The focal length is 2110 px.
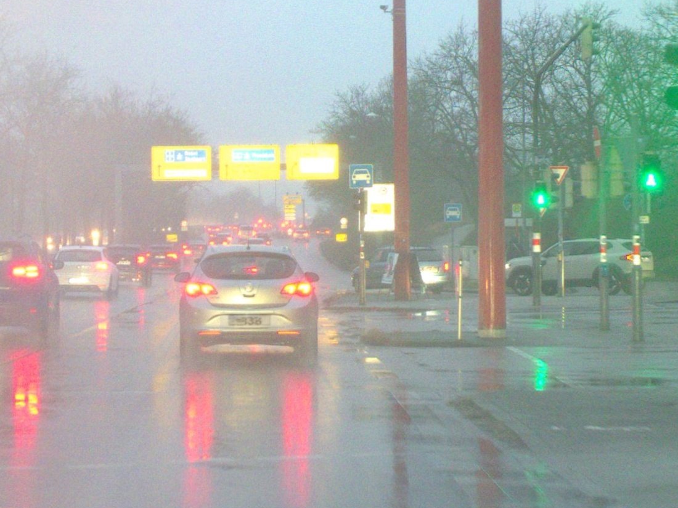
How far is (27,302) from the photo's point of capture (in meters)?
31.9

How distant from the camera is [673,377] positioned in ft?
32.0

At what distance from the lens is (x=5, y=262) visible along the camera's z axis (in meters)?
31.8

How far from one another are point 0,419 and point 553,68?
19.9m

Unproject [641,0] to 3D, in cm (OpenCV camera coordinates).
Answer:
(186, -154, 1301)

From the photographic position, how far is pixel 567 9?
1311 cm

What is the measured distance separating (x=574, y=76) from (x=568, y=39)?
0.78 ft

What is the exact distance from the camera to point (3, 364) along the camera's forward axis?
104ft

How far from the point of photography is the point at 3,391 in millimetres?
31785

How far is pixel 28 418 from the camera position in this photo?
31577mm

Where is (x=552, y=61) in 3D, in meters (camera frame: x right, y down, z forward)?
(1.33, -1.19, 13.19)

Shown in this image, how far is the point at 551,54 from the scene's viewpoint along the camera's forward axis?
13.2 m

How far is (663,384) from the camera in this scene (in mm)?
9554

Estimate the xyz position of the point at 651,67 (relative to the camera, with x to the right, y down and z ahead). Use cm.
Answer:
(158, -94, 1074)
